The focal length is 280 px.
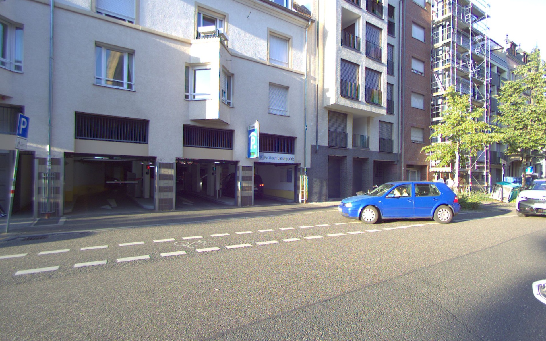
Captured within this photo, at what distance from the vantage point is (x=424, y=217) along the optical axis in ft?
34.2

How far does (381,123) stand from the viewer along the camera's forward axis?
21044 millimetres

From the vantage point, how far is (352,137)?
2113 centimetres

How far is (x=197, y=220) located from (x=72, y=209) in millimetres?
5630

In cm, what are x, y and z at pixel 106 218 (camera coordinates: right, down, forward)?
(-590, 153, 981)

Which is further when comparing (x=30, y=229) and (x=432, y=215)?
(x=432, y=215)

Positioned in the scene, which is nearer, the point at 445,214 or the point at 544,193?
the point at 445,214

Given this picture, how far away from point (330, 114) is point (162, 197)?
1140 cm

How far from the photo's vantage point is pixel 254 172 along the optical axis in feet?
58.5

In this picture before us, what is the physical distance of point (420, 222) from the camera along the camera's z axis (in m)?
9.36

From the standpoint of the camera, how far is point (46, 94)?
1002 cm

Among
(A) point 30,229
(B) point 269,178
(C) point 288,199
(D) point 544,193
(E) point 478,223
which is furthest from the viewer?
(B) point 269,178

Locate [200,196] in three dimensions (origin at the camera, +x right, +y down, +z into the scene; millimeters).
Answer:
(-4654, 1430, 17517)

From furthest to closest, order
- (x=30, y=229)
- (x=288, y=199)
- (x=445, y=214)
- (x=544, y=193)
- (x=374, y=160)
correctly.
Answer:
1. (x=374, y=160)
2. (x=288, y=199)
3. (x=544, y=193)
4. (x=445, y=214)
5. (x=30, y=229)

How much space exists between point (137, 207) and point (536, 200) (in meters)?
16.3

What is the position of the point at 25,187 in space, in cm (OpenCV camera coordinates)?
(-1191, 69, 1333)

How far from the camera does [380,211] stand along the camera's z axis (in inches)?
374

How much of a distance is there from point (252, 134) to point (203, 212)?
4.49m

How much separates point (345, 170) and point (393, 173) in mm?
5682

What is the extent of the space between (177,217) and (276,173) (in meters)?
9.56

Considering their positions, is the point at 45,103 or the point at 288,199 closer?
the point at 45,103

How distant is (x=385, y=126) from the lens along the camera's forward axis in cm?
2138

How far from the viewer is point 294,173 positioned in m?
16.8
